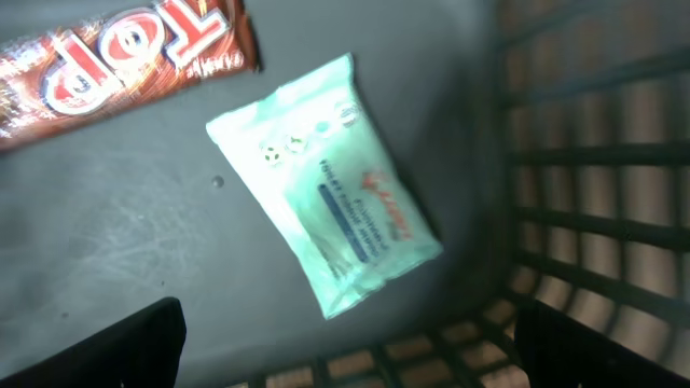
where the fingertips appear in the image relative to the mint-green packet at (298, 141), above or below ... below
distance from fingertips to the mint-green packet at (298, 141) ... 114 mm
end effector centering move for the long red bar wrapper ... left 115 mm / up 55 mm
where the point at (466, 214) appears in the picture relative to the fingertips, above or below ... above
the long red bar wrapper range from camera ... 166 mm
